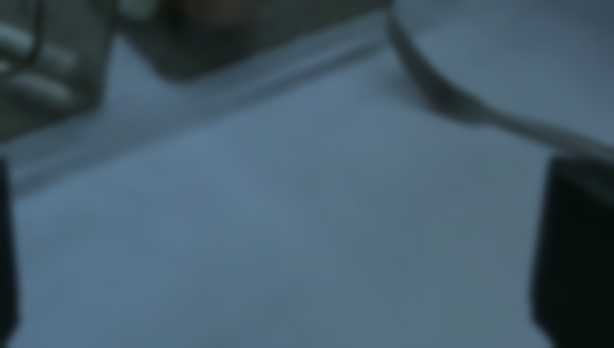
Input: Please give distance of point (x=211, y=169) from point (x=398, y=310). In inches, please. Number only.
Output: 3.1
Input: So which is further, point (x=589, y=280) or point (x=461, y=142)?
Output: point (x=461, y=142)
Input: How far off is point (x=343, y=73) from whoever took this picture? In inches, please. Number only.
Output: 12.5
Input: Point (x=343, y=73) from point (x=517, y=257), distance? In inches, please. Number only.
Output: 4.2
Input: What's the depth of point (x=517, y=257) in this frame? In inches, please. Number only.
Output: 10.6
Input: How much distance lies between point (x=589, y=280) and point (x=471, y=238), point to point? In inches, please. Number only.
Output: 7.0
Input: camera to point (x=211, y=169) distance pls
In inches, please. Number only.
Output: 9.9
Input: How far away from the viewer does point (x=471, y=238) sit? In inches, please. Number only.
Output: 10.6
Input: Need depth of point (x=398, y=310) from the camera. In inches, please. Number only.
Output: 9.2
